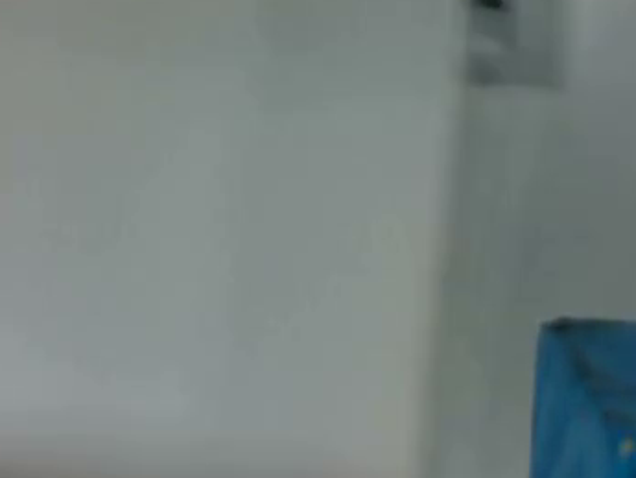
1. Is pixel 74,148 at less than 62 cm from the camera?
yes
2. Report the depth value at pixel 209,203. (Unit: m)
It's roughly 0.352 m from the lens.
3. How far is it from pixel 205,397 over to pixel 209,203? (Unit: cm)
Roughly 6.1 cm in a straight line.
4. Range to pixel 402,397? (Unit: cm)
About 32.3 cm.
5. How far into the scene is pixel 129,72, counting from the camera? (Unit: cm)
It's 35.7 cm away.
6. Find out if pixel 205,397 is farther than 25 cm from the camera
yes
